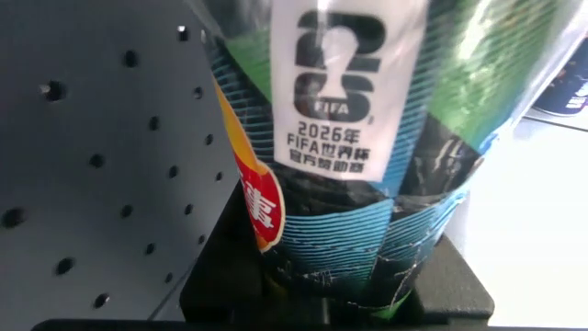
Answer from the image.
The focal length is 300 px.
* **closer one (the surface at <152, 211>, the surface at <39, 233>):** The surface at <39, 233>
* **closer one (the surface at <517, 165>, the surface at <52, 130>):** The surface at <52, 130>
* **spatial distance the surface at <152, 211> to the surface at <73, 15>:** 7 cm
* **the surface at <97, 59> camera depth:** 8 cm
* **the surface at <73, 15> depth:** 8 cm
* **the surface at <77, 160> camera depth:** 9 cm
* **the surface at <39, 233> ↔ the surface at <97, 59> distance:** 5 cm
